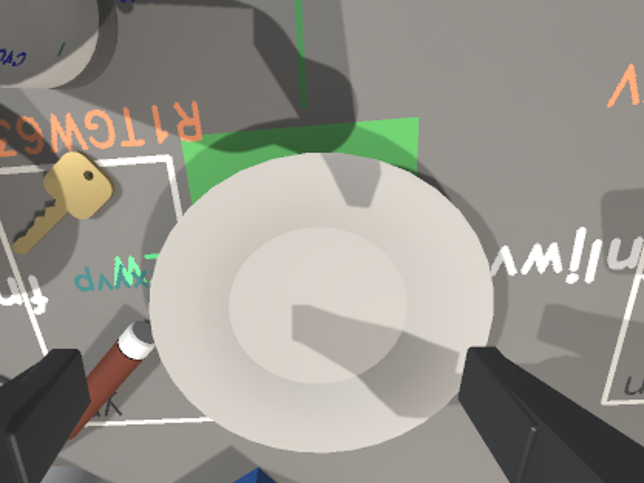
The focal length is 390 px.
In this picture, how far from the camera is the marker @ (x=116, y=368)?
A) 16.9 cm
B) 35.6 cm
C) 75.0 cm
A

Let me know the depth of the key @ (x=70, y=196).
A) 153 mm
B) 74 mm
A

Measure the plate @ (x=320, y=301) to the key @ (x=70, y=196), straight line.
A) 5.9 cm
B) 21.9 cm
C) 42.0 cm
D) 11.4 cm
D

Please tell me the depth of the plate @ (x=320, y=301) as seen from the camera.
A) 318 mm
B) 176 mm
B

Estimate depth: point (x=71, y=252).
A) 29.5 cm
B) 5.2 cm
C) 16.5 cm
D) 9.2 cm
C

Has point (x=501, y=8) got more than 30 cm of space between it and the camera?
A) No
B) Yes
A

